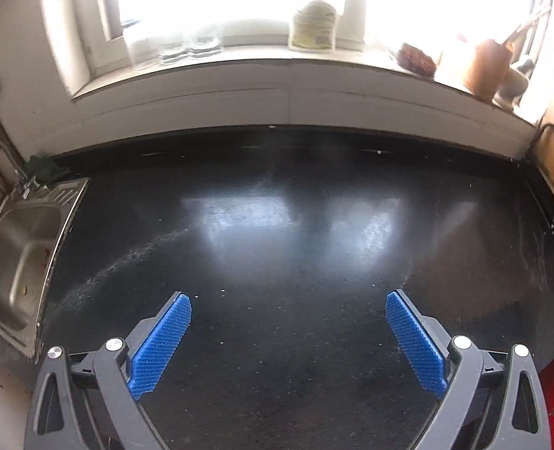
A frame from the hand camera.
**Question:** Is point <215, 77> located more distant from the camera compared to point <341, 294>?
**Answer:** Yes

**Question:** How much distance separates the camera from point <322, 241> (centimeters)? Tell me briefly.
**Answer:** Looks like 32.9 cm.

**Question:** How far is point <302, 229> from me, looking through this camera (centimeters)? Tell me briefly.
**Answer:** The camera is 33.9 cm from point <302, 229>.

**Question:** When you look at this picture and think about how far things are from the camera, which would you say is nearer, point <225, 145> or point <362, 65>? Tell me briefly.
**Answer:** Point <362, 65> is nearer the lens.

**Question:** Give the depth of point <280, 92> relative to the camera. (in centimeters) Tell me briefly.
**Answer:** Close to 36.5 cm.

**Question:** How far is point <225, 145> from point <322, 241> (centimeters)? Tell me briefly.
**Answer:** About 25.9 cm, straight-line.

